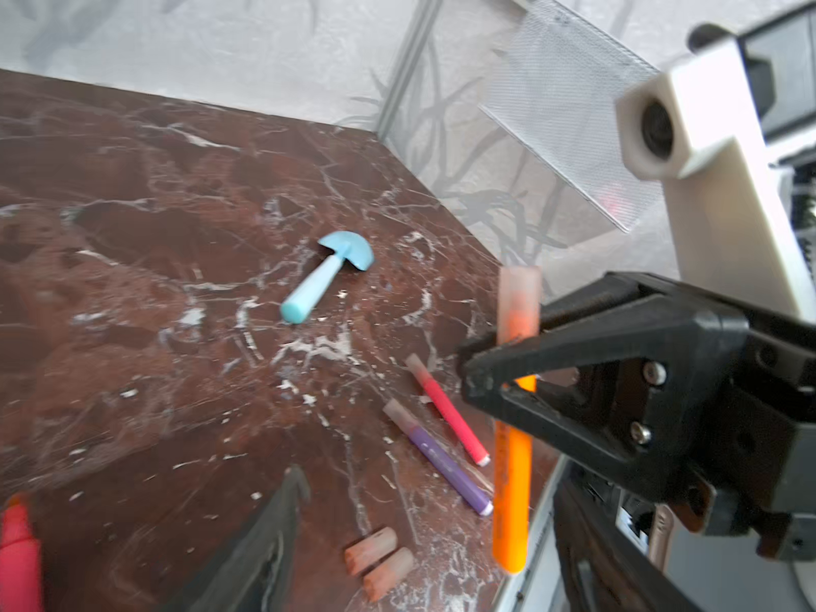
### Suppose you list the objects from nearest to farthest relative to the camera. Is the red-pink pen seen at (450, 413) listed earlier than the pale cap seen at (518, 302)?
no

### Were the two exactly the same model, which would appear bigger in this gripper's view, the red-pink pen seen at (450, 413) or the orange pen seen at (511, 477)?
the orange pen

